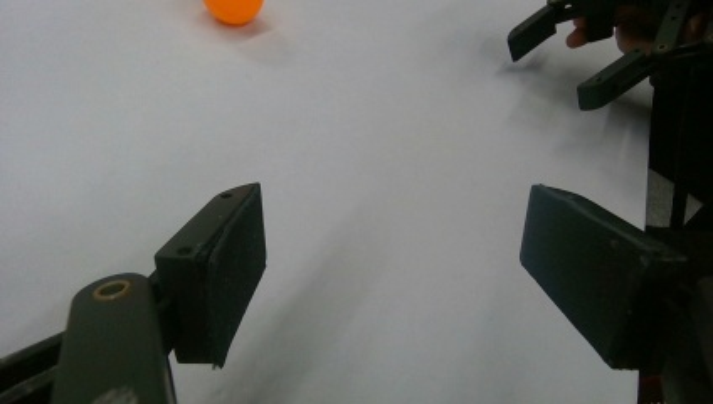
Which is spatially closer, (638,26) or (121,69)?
(121,69)

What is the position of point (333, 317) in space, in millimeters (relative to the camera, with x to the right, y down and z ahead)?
(-9, 46, 147)

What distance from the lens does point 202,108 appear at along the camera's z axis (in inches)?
7.69

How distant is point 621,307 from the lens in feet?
0.230

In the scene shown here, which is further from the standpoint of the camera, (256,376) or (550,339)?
(550,339)

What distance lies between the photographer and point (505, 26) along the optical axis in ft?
1.157

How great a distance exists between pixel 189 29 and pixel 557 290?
9.86 inches

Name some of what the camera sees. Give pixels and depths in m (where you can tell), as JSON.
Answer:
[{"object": "bare white counter", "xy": [379, 127], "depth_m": 0.221}, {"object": "orange ball", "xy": [232, 7]}]

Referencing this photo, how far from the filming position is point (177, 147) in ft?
0.580

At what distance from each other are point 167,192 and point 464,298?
5.57 inches

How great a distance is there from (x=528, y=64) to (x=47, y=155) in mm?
343

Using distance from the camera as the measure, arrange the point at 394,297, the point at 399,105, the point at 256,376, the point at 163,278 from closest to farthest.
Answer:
1. the point at 163,278
2. the point at 256,376
3. the point at 394,297
4. the point at 399,105

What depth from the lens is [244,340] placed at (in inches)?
5.26

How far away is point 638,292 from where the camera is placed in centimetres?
6.7

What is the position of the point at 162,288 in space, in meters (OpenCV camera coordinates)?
(-0.036, 0.016, 0.067)

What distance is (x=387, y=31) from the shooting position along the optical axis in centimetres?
29.5

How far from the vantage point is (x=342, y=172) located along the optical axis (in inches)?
7.59

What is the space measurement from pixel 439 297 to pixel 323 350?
0.188 ft
